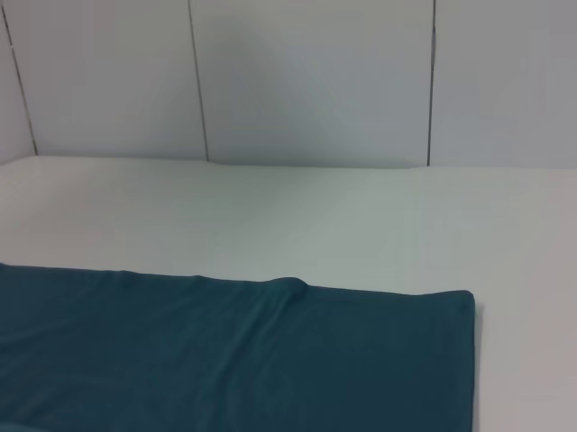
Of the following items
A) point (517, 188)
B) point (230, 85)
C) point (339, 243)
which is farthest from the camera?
point (230, 85)

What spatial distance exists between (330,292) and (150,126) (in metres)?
0.618

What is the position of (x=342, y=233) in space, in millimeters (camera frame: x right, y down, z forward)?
(59, 19, 660)

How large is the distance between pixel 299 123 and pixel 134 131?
12.65 inches

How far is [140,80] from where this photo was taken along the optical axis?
97.6 centimetres

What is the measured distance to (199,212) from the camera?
75.7 centimetres

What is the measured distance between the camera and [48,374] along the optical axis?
427 mm

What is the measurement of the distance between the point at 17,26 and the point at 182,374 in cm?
86.6

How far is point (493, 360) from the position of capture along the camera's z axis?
0.412 meters

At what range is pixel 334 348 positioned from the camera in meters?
0.435

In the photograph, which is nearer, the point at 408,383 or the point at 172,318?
the point at 408,383

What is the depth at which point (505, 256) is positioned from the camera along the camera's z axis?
1.906ft

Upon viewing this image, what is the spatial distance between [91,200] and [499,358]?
25.17 inches

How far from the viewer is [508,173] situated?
0.857 metres

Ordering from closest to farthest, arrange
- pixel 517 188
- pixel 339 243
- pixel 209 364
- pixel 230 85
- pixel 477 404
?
pixel 477 404, pixel 209 364, pixel 339 243, pixel 517 188, pixel 230 85

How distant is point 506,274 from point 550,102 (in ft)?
1.256

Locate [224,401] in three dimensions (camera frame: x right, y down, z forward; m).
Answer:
(-0.049, 0.129, 0.384)

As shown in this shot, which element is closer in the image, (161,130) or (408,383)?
(408,383)

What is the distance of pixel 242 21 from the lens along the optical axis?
2.894ft

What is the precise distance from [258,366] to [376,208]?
1.211 ft

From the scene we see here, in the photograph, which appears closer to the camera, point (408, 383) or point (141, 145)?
point (408, 383)

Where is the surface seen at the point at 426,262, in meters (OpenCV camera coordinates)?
(0.140, 0.047, 0.576)

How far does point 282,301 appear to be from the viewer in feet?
1.668
